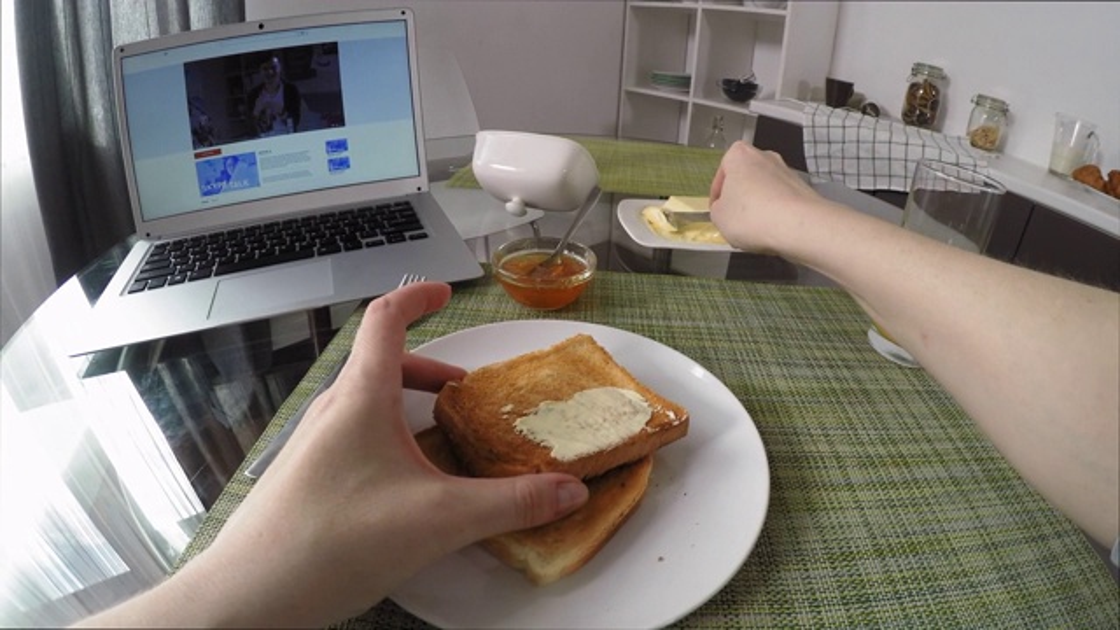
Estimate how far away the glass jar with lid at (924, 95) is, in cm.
218.2
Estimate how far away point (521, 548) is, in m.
0.45
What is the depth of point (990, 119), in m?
1.98
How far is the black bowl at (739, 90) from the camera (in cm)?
269.3
